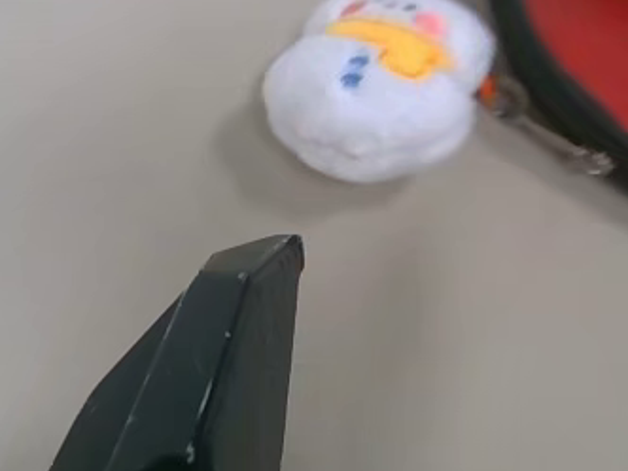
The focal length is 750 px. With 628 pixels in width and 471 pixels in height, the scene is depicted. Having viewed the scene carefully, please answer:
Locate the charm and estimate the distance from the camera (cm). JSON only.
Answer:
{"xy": [381, 86], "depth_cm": 18.3}

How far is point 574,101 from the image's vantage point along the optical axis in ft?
0.657

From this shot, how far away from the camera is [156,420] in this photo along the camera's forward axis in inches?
2.57

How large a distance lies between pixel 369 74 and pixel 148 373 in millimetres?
130

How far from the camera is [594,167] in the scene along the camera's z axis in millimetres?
201

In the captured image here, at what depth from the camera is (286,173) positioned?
0.697 ft

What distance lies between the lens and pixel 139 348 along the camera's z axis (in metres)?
0.072

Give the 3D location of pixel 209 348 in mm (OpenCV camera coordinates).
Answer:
(-9, 10, 70)

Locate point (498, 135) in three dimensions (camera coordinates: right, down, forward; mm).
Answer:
(55, -30, 216)

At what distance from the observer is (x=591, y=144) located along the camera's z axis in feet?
0.660

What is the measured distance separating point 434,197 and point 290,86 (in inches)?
2.01

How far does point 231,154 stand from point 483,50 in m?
0.076

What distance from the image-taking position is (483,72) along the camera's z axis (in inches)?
7.81

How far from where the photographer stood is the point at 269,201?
208 millimetres
